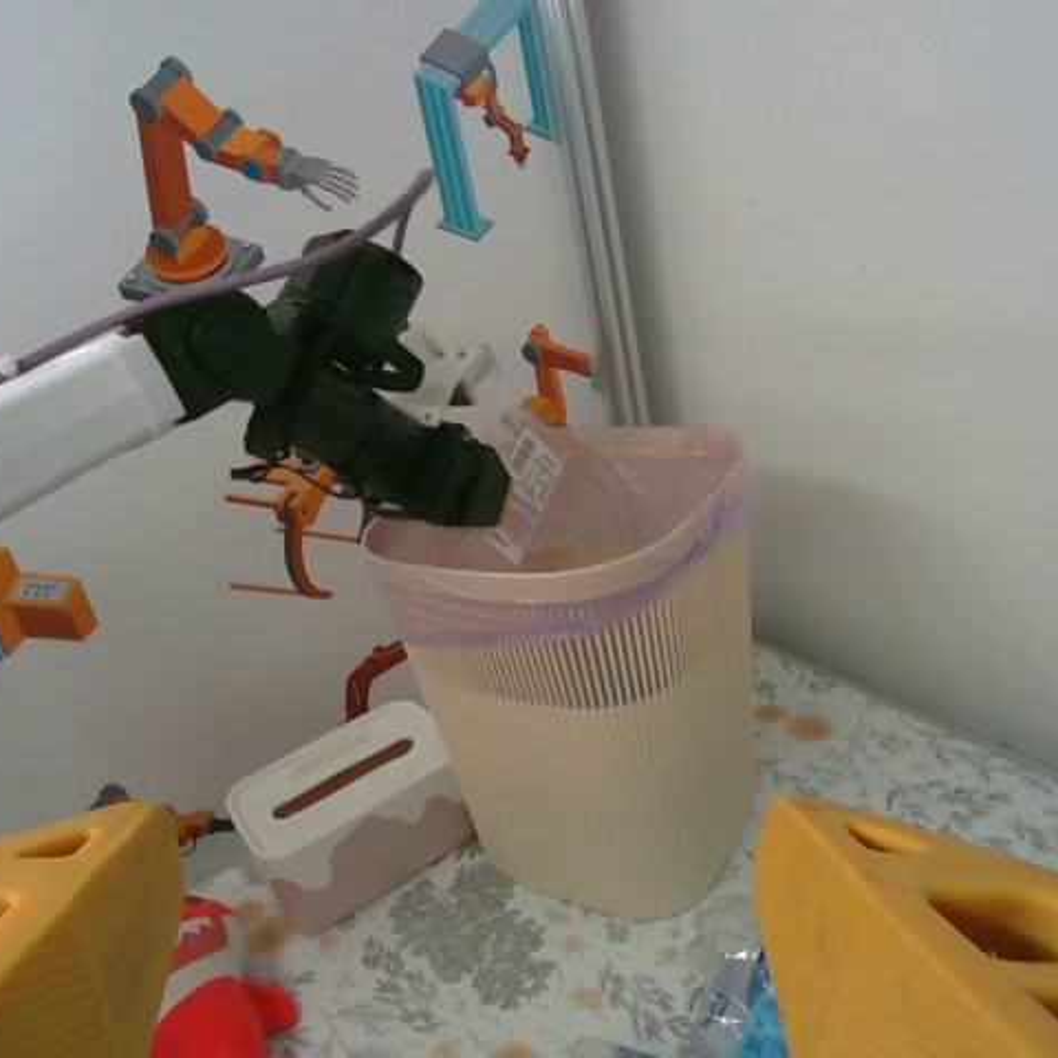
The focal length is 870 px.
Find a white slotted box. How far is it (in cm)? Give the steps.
Position in the image: (349, 805)
Edge pixels: (315, 741), (394, 887)
Span in the image = sqrt((394 - 315)^2 + (887 - 741)^2) = 166 px
True span ≈ 14.2 cm
Depth = focal length * true span / span in the image = 870 * 14.2 / 166 = 74.4 cm
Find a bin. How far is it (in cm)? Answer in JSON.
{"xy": [602, 704], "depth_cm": 54.8}
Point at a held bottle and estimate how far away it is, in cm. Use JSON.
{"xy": [530, 488], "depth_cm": 65.1}
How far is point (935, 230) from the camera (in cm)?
64.4
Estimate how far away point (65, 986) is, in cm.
6.9
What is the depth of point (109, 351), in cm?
41.8
